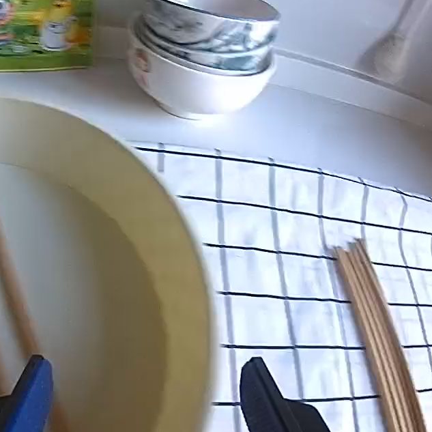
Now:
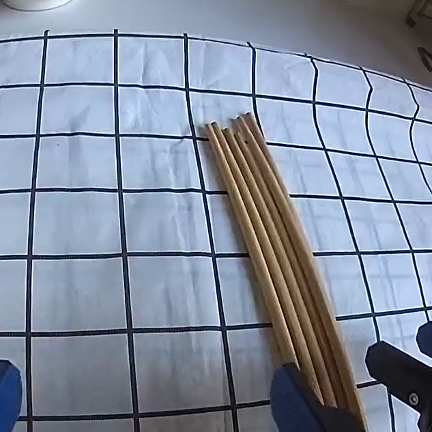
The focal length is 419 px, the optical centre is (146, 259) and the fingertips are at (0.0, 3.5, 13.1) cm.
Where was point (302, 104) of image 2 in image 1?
[393, 230]
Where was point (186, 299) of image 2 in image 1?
[332, 379]
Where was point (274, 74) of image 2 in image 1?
[377, 206]
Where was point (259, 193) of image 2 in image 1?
[371, 303]
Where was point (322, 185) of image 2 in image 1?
[405, 295]
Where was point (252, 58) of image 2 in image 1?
[363, 193]
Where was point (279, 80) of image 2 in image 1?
[380, 212]
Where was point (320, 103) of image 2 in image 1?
[405, 229]
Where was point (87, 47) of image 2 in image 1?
[251, 172]
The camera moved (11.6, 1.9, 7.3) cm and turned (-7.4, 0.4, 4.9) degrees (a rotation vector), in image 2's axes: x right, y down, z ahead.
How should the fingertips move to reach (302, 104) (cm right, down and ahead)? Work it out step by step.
In image 1: (393, 230)
Lens distortion: too large to triangulate
Depth by eye ≈ 27.0 cm
Right of the camera ≈ 11.1 cm
Down from the camera ≈ -11.1 cm
Offset = (right, down, depth) - fingertips = (11.1, -11.1, 27.0) - (0.0, 3.5, 13.1) = (11.1, -14.6, 13.9) cm
Is that point where the fingertips would close? no
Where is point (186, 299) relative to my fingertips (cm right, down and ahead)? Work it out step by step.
In image 1: (332, 379)
Lens distortion: too large to triangulate
Depth by eye ≈ 20.5 cm
Right of the camera = (x - centre x) · depth / focal length = (186 - 146) · 20.5 / 419 = 2.0 cm
Down from the camera = (y - centre y) · depth / focal length = (299 - 259) · 20.5 / 419 = 2.0 cm
Offset = (right, down, depth) - fingertips = (2.0, 2.0, 20.5) - (0.0, 3.5, 13.1) = (2.0, -1.5, 7.4) cm
Is that point where the fingertips would close? no
